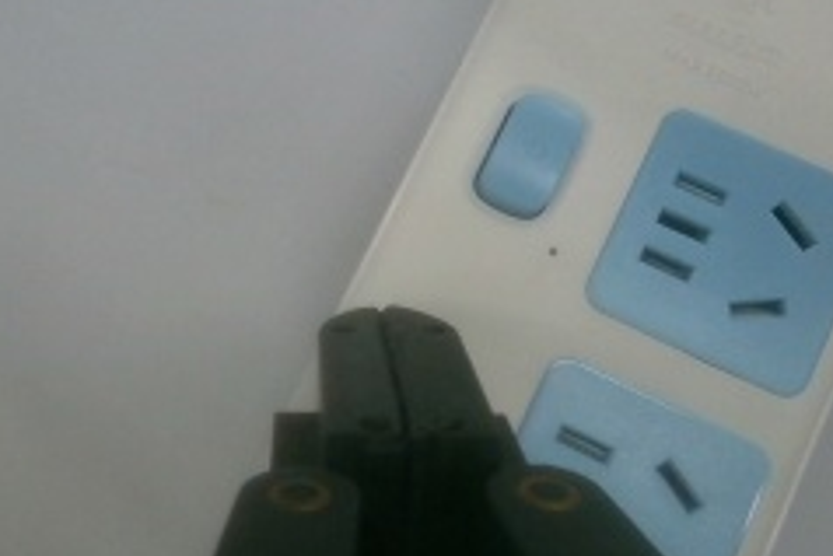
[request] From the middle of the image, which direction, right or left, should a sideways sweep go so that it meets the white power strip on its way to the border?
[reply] right
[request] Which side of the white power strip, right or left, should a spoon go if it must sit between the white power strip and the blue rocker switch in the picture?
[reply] left
